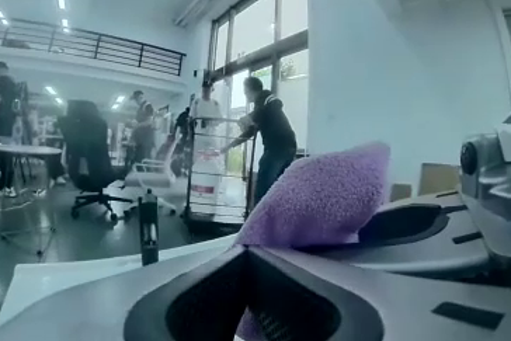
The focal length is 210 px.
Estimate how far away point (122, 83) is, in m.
4.956
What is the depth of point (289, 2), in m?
3.536
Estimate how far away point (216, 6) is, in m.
5.021
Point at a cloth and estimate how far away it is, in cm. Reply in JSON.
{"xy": [319, 195], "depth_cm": 9.4}
